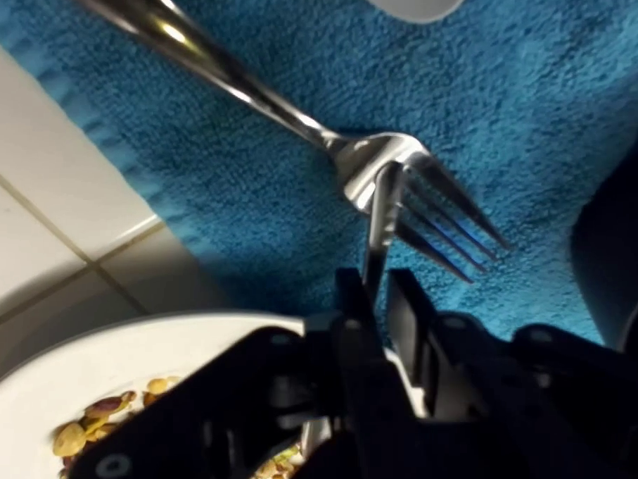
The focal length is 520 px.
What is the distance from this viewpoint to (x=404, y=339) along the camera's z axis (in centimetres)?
15.3

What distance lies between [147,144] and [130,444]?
9.3cm

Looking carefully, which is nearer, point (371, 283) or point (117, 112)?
point (117, 112)

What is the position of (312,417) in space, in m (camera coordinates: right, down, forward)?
(-0.002, 0.043, 0.124)

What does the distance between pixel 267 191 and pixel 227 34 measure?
0.049 metres

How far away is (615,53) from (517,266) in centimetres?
8.1

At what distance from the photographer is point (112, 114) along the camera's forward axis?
0.144 m

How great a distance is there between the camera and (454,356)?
4.51 inches

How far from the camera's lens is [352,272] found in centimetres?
16.2

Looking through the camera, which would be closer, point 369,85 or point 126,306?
point 369,85

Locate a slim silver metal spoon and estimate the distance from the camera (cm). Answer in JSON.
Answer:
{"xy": [385, 200], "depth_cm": 16.2}

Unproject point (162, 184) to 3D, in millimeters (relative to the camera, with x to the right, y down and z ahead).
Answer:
(-49, -17, 158)

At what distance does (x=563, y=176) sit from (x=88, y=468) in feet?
0.555

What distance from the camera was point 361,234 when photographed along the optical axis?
184 mm

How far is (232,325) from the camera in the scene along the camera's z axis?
0.174m

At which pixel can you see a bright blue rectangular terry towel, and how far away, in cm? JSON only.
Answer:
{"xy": [532, 122], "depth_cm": 17.0}

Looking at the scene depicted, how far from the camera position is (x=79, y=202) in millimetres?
160

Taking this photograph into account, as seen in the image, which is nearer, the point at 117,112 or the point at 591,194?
the point at 117,112

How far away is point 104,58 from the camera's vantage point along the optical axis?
134 millimetres

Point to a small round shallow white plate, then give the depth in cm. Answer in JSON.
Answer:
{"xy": [147, 356], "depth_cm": 17.9}
